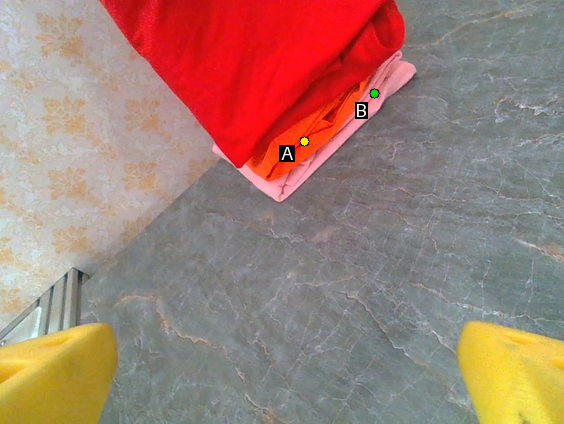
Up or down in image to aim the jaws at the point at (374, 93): up
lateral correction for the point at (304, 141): right
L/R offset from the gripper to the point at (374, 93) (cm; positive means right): +8.9
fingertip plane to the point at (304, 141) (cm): 26.1
